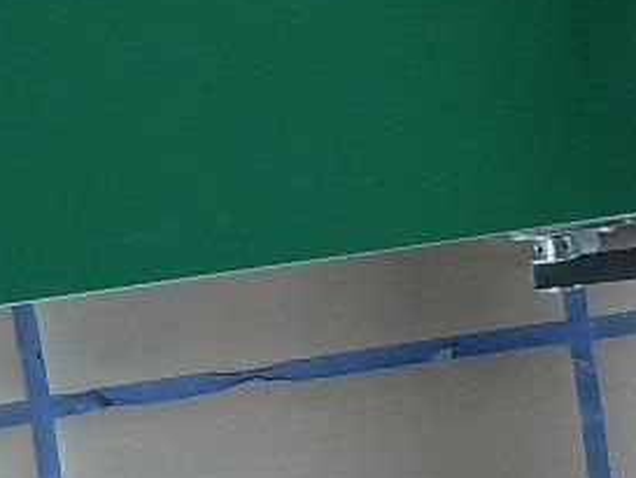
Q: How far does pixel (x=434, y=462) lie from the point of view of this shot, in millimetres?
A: 483 mm
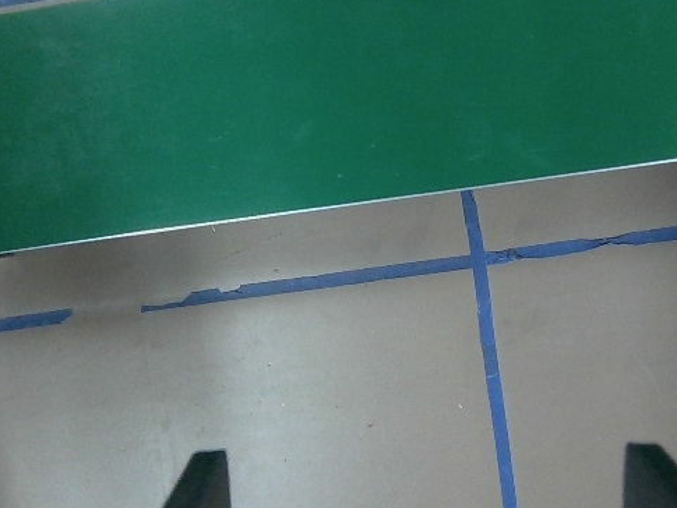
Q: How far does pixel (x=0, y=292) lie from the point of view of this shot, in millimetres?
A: 502 mm
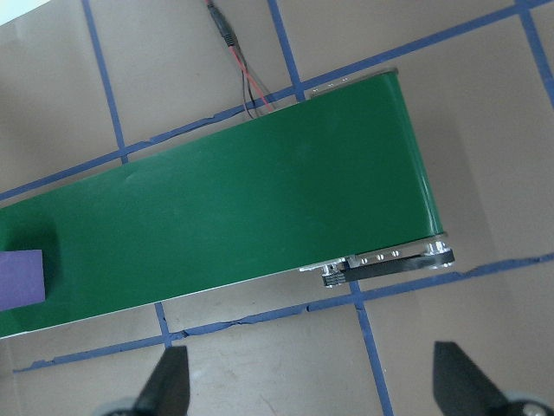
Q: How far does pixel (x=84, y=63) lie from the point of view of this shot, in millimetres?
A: 529 mm
